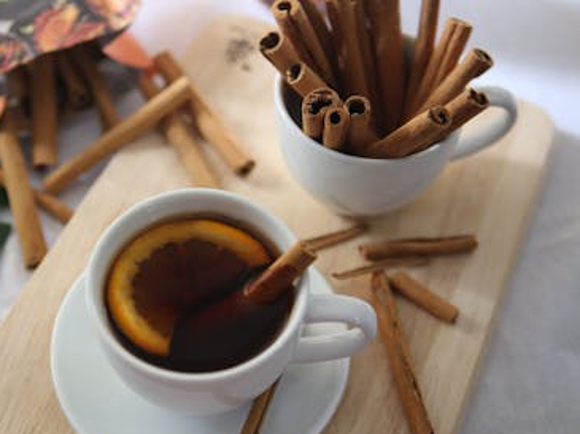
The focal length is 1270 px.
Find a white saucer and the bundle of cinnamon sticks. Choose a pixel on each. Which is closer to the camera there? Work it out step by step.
White saucer: at (181, 433), depth ≈ 54.0 cm
Bundle of cinnamon sticks: at (374, 67), depth ≈ 60.4 cm
Comparison: 54.0 < 60.4
Answer: white saucer
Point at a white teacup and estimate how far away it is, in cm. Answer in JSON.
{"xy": [261, 363], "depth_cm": 49.5}
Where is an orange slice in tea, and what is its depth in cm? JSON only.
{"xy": [177, 275], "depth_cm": 53.8}
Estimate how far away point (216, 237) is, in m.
0.54
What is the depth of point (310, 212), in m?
0.62
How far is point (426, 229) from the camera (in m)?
0.61
